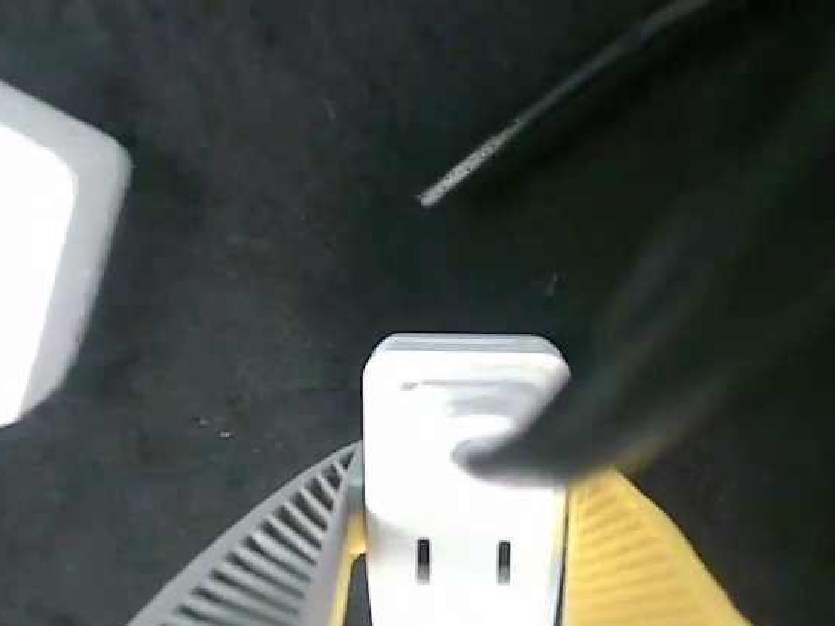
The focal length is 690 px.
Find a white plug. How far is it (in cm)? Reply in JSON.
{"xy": [463, 603], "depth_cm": 11.5}
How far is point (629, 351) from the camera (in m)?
0.12
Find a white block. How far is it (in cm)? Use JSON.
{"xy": [19, 258], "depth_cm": 10.2}
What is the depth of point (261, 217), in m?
0.12
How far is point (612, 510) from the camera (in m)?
0.10
